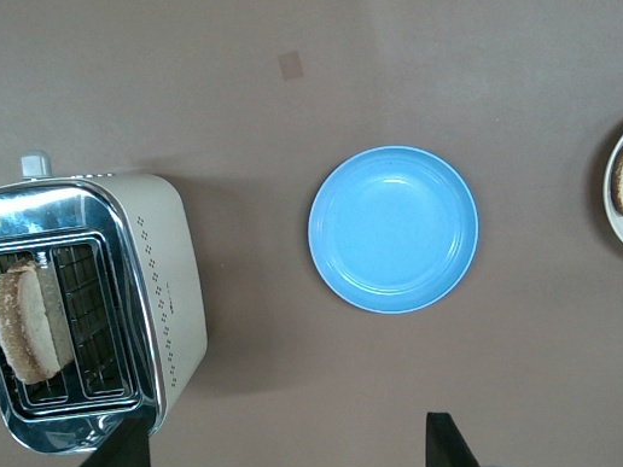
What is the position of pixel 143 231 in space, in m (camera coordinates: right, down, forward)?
(-0.152, -0.002, 0.425)

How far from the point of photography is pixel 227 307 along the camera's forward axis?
59.0cm

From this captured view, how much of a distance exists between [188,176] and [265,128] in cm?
10.8

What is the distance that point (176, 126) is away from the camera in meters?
0.56

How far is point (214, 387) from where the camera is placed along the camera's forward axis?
23.90 inches

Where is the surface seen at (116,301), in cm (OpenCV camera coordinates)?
(-16.8, 5.9, 40.5)

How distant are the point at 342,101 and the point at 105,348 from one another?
0.37 metres

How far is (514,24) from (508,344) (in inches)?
15.21

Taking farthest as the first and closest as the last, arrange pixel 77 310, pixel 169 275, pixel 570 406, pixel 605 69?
pixel 570 406 > pixel 605 69 > pixel 169 275 > pixel 77 310

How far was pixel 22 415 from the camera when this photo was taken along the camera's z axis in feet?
1.39

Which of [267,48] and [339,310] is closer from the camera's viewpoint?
[267,48]

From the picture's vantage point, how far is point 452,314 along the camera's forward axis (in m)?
0.58

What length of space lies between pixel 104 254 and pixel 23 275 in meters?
0.06

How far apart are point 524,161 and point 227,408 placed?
487 millimetres

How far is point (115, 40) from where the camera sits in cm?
54.5

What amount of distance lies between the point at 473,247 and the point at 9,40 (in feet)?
1.94

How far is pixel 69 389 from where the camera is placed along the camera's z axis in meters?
0.42

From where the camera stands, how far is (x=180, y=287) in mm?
496

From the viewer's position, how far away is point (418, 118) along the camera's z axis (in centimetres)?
55.1

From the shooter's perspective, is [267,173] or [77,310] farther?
[267,173]

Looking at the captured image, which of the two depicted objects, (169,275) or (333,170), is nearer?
(169,275)

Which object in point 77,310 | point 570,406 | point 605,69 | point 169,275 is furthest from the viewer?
point 570,406

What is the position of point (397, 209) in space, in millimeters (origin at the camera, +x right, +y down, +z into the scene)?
(103, -29, 559)
